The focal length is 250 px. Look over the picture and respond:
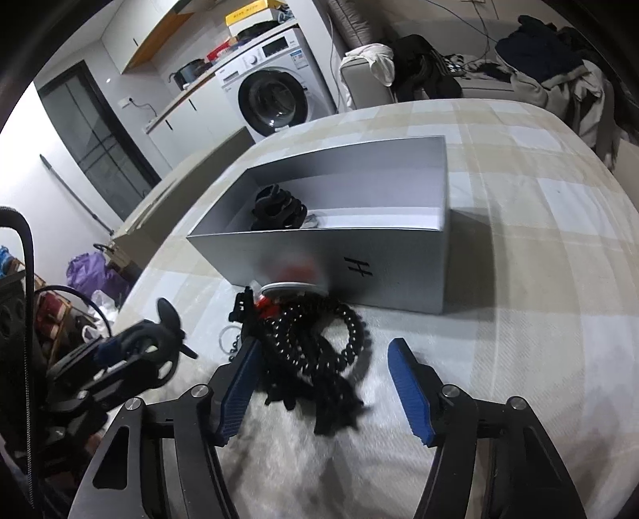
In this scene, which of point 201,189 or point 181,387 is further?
point 201,189

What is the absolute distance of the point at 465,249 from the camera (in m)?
0.147

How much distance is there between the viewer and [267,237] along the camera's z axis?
127mm

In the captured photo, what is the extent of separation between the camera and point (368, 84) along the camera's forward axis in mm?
772

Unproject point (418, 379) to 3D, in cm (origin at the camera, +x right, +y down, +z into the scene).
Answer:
(3.3, 3.7, 8.0)

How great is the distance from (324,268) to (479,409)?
0.101m

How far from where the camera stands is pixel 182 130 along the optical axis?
147.9 cm

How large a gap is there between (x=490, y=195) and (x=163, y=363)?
25.9 centimetres

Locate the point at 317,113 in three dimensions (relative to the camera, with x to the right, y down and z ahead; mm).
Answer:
(-51, -885, 1124)

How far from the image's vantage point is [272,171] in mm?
207

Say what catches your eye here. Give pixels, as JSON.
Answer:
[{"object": "thin white ring", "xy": [229, 339]}]

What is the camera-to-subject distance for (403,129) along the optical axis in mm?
296

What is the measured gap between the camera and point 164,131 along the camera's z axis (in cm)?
150.5

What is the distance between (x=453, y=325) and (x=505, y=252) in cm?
6.7

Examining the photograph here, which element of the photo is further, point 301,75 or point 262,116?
point 262,116

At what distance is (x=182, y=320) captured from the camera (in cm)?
21.3

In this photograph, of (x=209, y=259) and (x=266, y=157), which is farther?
(x=266, y=157)

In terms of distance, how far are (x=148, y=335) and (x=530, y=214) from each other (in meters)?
0.280
